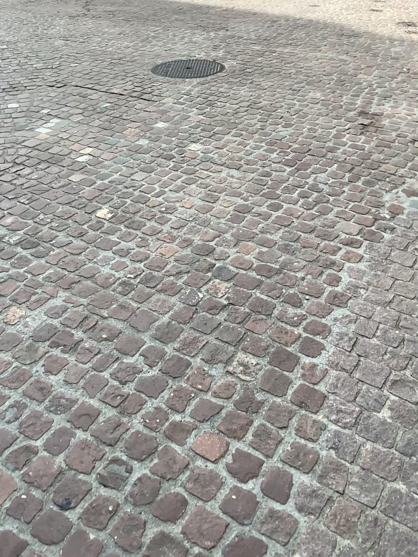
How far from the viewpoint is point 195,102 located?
413cm

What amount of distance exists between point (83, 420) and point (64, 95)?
357 centimetres

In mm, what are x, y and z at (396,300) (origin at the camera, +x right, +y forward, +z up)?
(771, 2074, -90)

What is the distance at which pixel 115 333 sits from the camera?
6.38 ft

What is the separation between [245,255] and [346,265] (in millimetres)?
463

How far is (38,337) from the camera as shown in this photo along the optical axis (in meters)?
1.93

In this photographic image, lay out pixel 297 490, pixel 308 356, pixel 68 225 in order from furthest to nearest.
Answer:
1. pixel 68 225
2. pixel 308 356
3. pixel 297 490

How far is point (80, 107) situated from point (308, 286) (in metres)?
2.85

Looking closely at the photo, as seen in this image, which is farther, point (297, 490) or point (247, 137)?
point (247, 137)

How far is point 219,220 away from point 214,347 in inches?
36.2

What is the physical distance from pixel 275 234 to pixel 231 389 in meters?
1.01

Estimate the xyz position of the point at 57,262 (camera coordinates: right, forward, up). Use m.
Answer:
(-0.71, 2.33, 0.07)

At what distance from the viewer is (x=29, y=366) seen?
1.81 meters

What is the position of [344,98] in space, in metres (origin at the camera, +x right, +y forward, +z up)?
(1.12, 4.11, 1.49)

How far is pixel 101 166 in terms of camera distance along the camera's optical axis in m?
3.17

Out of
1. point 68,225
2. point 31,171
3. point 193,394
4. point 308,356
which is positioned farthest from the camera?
point 31,171

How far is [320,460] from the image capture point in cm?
150

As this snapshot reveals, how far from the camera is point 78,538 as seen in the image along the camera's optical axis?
133cm

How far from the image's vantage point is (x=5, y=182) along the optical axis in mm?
3016

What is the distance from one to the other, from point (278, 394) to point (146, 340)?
540 mm

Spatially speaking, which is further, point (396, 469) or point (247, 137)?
point (247, 137)

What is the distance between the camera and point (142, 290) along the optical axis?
7.07 ft

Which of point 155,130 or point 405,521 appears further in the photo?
point 155,130
